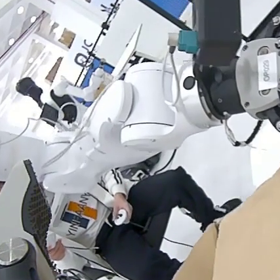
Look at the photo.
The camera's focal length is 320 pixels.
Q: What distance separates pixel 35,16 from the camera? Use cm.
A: Estimated at 549.9 cm.
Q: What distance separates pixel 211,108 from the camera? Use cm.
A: Estimated at 32.5 cm.
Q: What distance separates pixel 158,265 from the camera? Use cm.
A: Estimated at 125.4 cm.
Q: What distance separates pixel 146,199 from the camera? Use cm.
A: Estimated at 134.1 cm.
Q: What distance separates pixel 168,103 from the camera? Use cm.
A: Estimated at 35.0 cm.
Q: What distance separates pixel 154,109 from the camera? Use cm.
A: Estimated at 36.4 cm.
